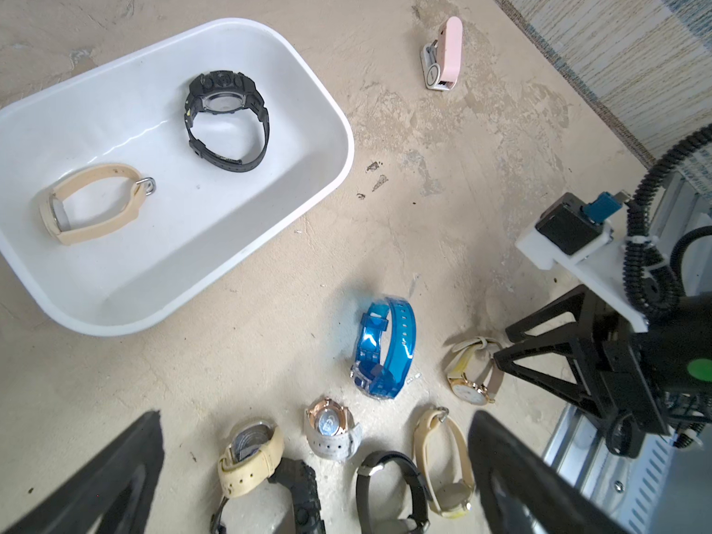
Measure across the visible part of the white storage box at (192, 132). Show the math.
Physical size ≈ 24.9 cm
Endpoints: (10, 266), (299, 55)
Size in pixels = sqrt((299 - 10)^2 + (266 - 55)^2) = 358 px
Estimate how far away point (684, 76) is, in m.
0.400
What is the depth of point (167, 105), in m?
0.275
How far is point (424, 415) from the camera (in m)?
0.271
